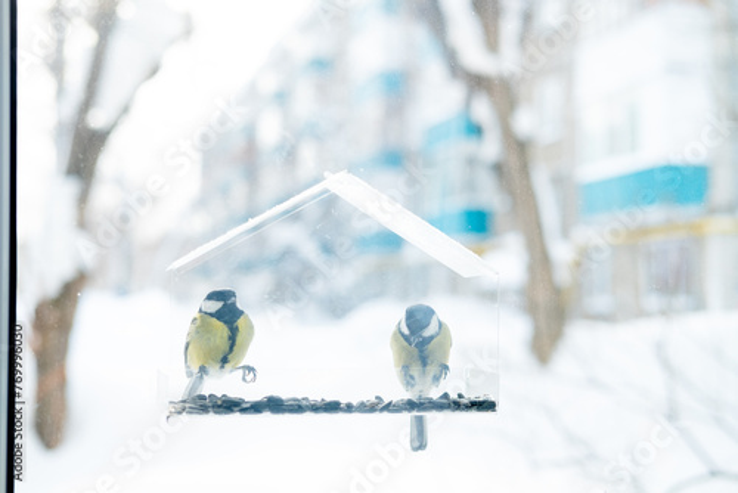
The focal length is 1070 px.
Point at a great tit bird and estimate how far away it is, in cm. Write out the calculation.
Pixel: (421, 359)
Edge pixels: (418, 449), (421, 304)
Apparent size = sqrt((421 - 418)^2 + (449 - 304)^2) = 145 px
True size: about 11.5 cm
Depth = focal length * true size / apparent size = 1070 * 11.5 / 145 = 84.9 cm
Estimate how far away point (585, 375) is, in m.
1.178
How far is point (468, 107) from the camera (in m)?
1.188
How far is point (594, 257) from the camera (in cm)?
118.7
